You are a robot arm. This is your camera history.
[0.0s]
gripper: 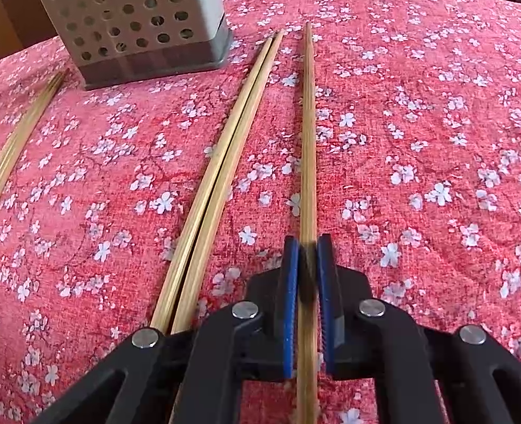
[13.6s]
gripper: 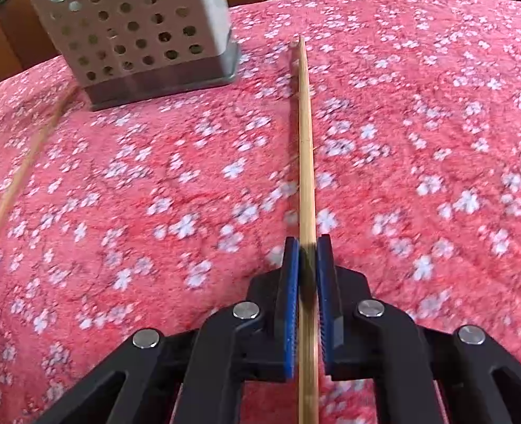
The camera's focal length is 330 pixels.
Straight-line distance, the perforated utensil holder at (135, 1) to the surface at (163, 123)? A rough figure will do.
Around 3 inches.
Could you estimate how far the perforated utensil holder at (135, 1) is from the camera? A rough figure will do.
Around 6 inches.
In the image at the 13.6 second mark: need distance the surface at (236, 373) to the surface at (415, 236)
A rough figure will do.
Around 4 inches.
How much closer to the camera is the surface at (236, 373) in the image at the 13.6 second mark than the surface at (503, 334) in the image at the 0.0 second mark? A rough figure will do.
1 inch.
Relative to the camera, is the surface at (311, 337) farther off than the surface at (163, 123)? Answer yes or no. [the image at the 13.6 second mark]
No.
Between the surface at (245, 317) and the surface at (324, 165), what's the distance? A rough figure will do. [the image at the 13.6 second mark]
Around 4 inches.
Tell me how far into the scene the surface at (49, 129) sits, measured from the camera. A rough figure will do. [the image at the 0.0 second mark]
Around 8 inches.
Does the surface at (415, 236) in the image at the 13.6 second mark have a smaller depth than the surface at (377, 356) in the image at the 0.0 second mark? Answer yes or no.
No.
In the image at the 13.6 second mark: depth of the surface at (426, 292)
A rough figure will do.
Around 4 inches.
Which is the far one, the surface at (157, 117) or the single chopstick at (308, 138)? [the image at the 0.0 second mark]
The surface at (157, 117).
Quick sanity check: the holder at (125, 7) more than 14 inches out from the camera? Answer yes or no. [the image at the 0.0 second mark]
No.
